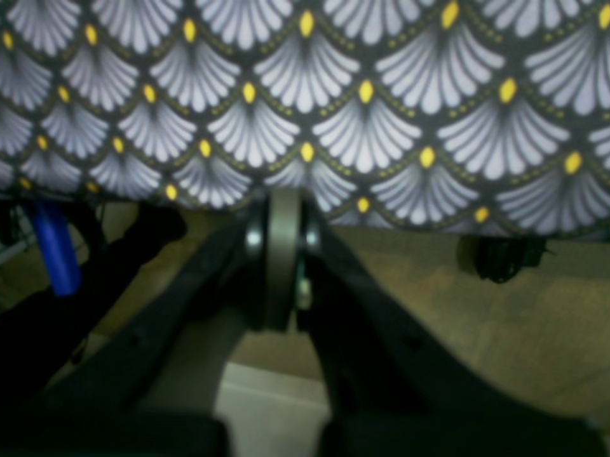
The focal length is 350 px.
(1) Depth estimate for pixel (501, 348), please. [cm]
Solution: 111.4 cm
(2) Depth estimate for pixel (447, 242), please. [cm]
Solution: 101.5 cm
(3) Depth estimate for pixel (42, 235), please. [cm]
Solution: 25.1 cm
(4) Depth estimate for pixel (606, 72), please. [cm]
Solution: 9.9 cm
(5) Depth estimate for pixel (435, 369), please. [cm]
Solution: 6.0 cm
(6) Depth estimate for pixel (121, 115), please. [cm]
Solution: 13.1 cm
